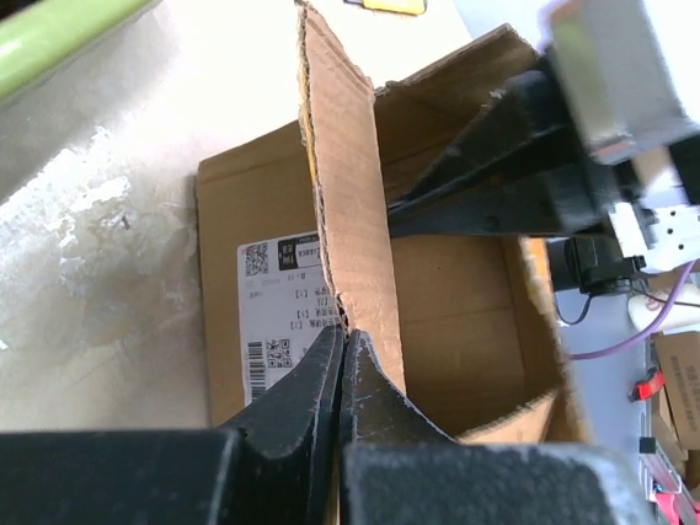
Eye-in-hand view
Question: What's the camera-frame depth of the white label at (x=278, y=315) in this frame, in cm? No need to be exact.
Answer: About 23 cm from the camera.

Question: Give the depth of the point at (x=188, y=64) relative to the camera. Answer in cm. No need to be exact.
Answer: The camera is 31 cm from the point at (x=188, y=64).

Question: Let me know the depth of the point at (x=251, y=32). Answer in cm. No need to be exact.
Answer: Depth: 36 cm.

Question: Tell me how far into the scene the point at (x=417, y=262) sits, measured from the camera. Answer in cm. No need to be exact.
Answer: I'd estimate 29 cm.

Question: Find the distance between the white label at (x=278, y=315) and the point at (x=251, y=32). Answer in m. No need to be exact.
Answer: Around 0.24 m.

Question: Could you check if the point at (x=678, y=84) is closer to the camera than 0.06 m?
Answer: no

